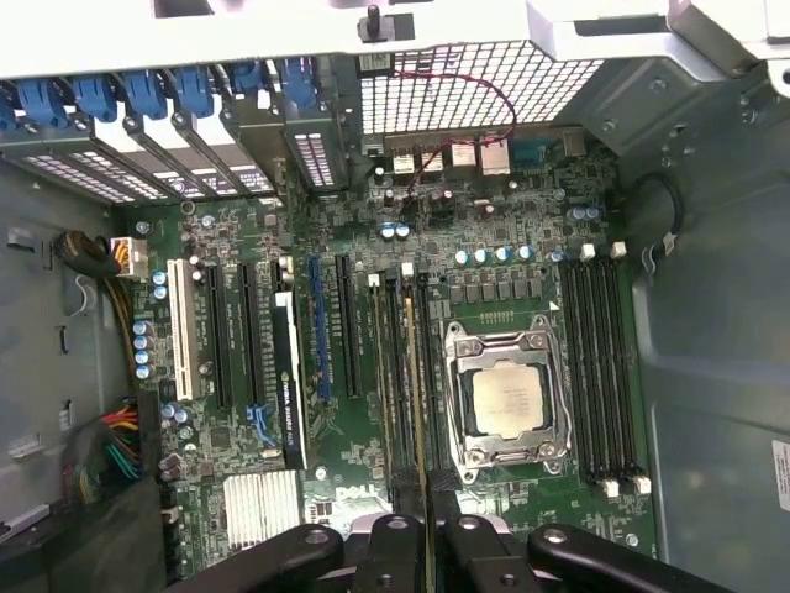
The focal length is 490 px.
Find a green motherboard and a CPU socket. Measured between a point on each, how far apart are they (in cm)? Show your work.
Green motherboard: at (383, 264), depth ≈ 31.5 cm
CPU socket: at (509, 416), depth ≈ 30.7 cm
Offset in the image plane ≈ 12.5 cm
Depth offset = 31.5 - 30.7 = 0.8 cm
Distance = √(offset in the image plane² + depth offset²) = √(12.5² + 0.8²) = 12.5 cm
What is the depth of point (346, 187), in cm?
31.3
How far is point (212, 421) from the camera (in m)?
0.307
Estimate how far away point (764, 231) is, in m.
0.212
